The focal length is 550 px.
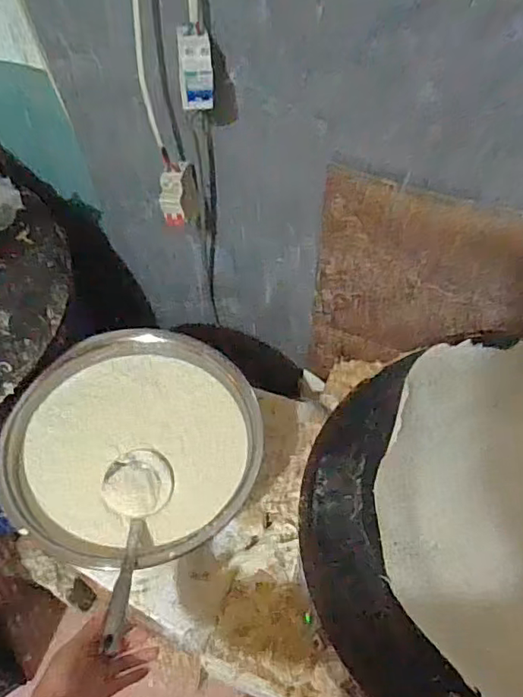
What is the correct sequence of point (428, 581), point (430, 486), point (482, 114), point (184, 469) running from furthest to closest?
1. point (184, 469)
2. point (482, 114)
3. point (430, 486)
4. point (428, 581)

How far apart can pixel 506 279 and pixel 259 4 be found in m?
0.469

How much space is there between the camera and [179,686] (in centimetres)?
117.8

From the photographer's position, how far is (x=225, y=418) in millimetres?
907

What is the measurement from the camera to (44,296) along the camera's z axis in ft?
3.070

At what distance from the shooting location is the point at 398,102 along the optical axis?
733 mm

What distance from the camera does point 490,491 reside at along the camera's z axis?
645 mm

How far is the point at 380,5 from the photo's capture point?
671mm

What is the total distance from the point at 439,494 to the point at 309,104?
1.696ft

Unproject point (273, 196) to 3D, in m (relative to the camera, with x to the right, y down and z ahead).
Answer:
(0.018, -0.223, 0.921)

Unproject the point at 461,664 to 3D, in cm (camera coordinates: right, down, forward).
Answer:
(19.5, 30.7, 48.8)

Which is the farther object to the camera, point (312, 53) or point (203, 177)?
point (203, 177)

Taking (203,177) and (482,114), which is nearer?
(482,114)

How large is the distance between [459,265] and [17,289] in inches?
27.13

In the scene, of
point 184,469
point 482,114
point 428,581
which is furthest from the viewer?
point 184,469

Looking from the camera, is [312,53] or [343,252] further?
[343,252]

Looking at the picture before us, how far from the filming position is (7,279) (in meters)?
0.937

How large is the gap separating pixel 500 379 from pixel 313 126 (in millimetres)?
411

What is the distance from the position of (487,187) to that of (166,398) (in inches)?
22.10

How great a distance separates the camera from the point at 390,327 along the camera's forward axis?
100.7 centimetres

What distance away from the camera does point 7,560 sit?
1350 mm

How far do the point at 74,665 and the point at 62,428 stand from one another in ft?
1.483

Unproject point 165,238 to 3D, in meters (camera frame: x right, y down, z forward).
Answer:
(-0.184, -0.194, 1.105)
